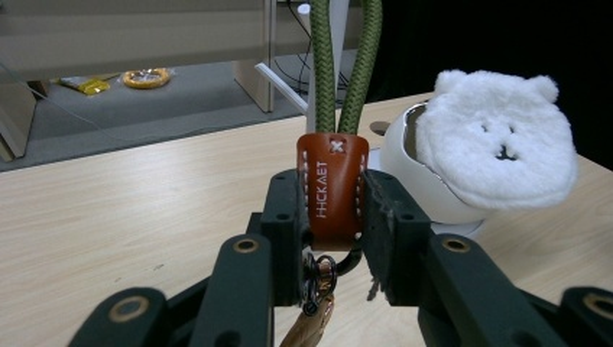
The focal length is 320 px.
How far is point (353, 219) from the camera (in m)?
0.101
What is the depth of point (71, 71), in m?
1.269
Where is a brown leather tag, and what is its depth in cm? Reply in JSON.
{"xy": [333, 153], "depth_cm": 10.2}
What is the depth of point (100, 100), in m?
1.770
